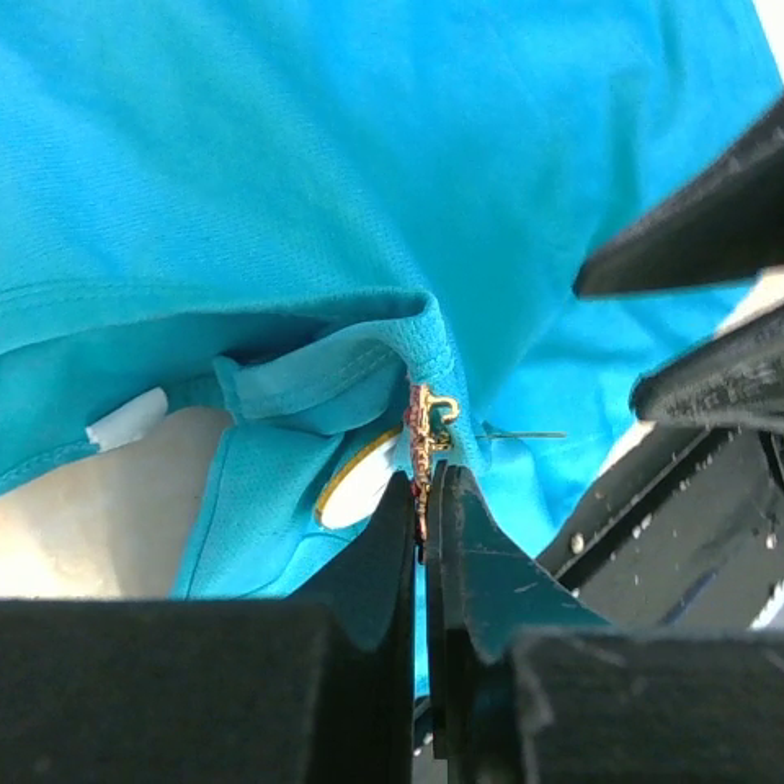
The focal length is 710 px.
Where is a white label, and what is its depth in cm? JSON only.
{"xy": [128, 420], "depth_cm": 22.3}
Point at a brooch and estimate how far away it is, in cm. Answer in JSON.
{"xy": [432, 438], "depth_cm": 13.5}
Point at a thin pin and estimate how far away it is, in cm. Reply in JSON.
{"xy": [526, 435], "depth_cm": 32.0}
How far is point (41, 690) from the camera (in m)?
0.032
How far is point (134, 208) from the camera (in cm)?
22.7
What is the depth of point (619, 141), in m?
0.370
